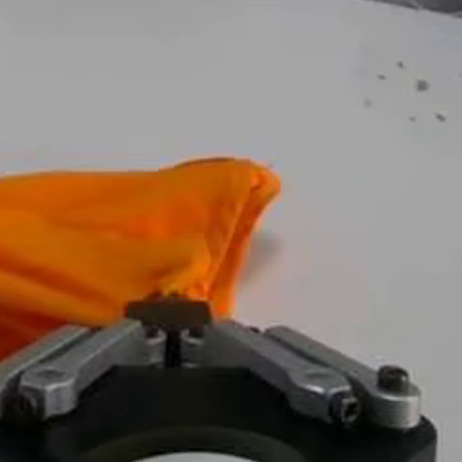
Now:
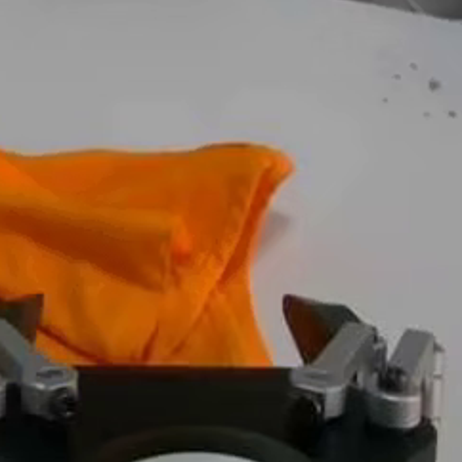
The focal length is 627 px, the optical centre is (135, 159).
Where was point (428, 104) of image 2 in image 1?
[419, 108]
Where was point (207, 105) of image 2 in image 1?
[179, 114]
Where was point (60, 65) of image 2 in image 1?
[21, 71]
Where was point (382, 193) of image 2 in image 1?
[369, 212]
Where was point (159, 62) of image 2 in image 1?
[130, 65]
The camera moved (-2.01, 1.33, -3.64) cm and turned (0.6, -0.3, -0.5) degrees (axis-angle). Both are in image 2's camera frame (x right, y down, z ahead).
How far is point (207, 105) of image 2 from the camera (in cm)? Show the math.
Same point in image 1: (179, 114)
Lens distortion: small
With the camera's turn undone = (179, 114) rotated by (-0.6, 0.3, 0.5) degrees = (183, 121)
Disparity in x = 183 - 207 = -24 px
Pixels from centre = 183 - 135 = 48 px
Depth = (focal length · move right - pixels from centre · move ahead) / disparity = (627 · (-2.01) - 48 · (-3.64)) / (-24) = (-1260.27 - (-174.72)) / (-24) = -1085.55 / (-24) = 45.2 cm
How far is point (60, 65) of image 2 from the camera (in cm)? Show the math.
Same point in image 1: (21, 71)
Lens distortion: small
With the camera's turn undone = (21, 71) rotated by (-0.6, 0.3, 0.5) degrees = (25, 77)
Disparity in x = 25 - 60 = -35 px
Pixels from centre = 25 - 135 = -110 px
Depth = (focal length · move right - pixels from centre · move ahead) / disparity = (627 · (-2.01) - (-110) · (-3.64)) / (-35) = (-1260.27 - 400.4) / (-35) = -1660.67 / (-35) = 47.4 cm
